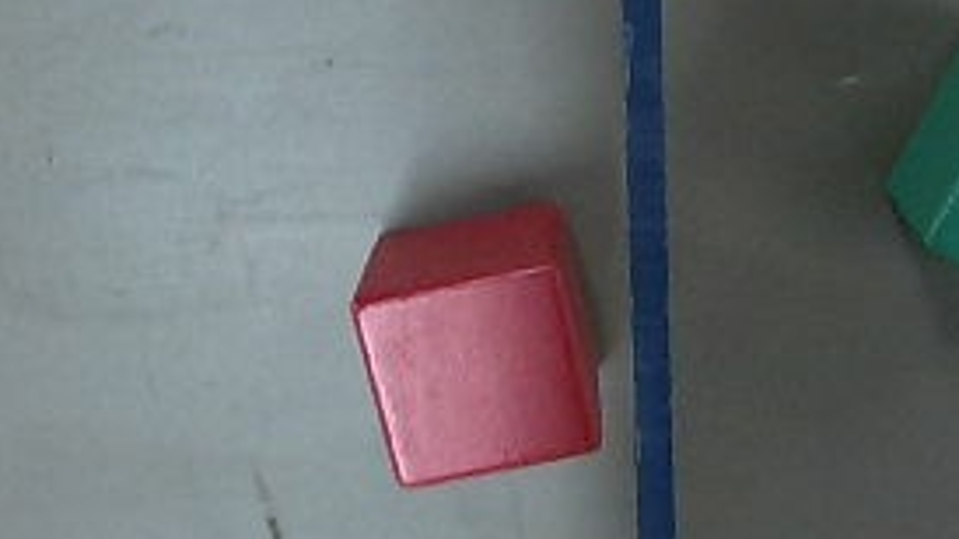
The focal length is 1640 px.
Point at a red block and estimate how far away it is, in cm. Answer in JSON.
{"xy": [470, 313], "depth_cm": 37.0}
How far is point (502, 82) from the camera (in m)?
0.412
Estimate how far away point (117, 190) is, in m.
0.421
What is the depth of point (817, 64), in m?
0.409
